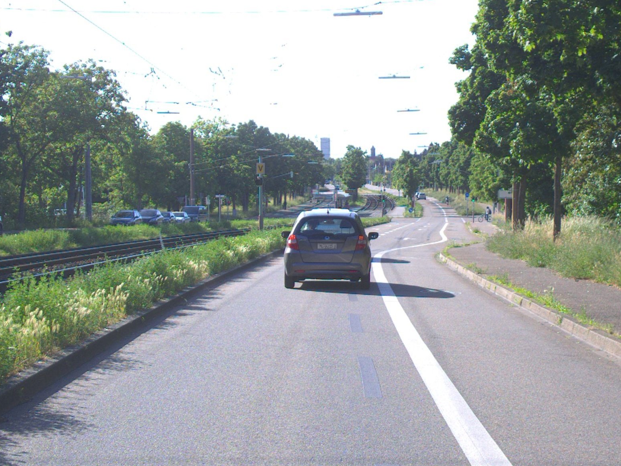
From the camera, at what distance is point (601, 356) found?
1483cm

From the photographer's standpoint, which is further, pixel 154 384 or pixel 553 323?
pixel 553 323

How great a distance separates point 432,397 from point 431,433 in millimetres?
1693

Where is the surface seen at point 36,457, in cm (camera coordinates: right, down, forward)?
(-168, 137, 843)

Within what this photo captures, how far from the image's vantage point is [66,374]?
39.9 ft

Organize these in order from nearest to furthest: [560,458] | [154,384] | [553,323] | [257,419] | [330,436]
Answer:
1. [560,458]
2. [330,436]
3. [257,419]
4. [154,384]
5. [553,323]

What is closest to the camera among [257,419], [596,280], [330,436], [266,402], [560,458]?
[560,458]

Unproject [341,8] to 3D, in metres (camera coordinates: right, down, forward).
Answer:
(1.00, -7.25, 44.54)

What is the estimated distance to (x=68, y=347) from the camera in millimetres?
13152

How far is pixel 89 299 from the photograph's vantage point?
14691 millimetres

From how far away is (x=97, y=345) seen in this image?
45.0ft

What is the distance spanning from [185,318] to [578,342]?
5514 millimetres

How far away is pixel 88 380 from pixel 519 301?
13.0 metres

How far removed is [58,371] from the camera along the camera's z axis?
11806mm

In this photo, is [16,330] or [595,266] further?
[595,266]

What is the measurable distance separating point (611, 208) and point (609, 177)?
1383 mm

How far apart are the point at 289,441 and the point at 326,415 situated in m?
1.11

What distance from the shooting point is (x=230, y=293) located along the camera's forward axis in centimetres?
2453

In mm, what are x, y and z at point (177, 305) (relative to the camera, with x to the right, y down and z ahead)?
(-1974, 1060, 20343)

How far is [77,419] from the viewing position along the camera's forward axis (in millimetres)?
9915

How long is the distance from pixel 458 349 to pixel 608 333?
2129 mm

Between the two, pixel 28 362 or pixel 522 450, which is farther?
pixel 28 362

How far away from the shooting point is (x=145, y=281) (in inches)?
743
